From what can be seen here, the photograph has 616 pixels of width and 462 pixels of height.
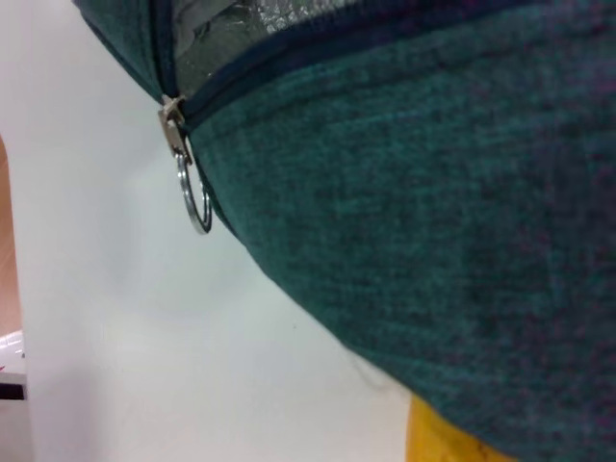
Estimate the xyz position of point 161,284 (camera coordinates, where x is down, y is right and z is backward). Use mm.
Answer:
(21, -62, -235)

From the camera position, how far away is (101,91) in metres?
0.263

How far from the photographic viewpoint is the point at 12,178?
0.259m

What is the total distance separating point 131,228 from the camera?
243 millimetres

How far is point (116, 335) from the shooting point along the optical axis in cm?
23.4

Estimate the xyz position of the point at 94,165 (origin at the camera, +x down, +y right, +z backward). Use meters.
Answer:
(-0.029, -0.095, -0.254)

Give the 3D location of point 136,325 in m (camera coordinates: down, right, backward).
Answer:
(0.037, -0.071, -0.233)

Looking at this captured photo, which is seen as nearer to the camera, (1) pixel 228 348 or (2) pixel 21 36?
(1) pixel 228 348

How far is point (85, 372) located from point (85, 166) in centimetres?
8.8

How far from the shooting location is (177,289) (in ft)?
0.767

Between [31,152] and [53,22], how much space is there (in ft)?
0.215

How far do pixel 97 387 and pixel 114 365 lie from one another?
0.034ft

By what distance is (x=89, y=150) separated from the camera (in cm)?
25.6

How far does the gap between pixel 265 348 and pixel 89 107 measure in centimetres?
13.5

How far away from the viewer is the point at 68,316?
239 mm

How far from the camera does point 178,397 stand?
223 millimetres

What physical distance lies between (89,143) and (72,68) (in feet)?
0.130

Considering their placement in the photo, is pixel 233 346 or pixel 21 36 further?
pixel 21 36

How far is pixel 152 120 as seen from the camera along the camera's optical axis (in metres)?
0.254
